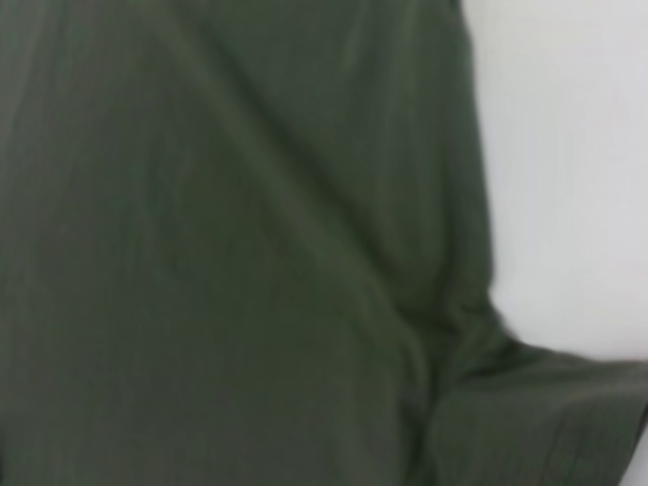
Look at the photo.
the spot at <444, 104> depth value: 0.328 meters
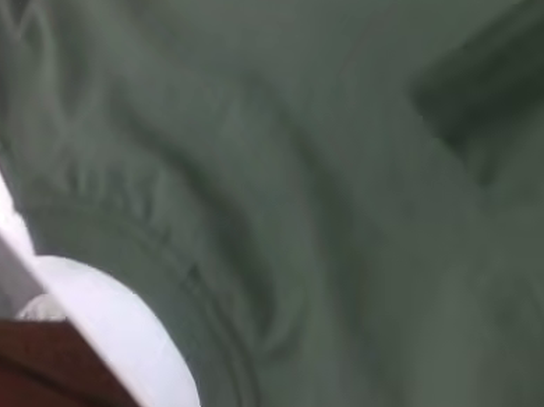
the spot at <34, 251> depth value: 0.401 meters
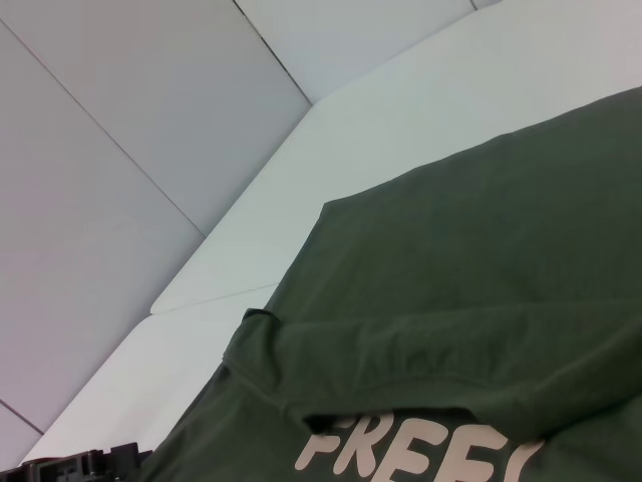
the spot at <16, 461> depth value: 0.796 meters
